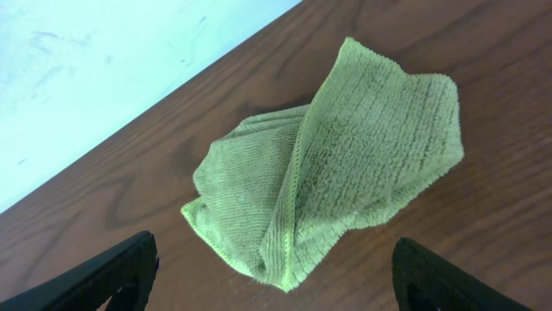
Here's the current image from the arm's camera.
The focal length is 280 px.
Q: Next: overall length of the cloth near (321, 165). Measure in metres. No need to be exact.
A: 0.19
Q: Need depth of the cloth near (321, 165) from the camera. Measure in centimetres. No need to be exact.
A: 15
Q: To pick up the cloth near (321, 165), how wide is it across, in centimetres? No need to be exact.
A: 9
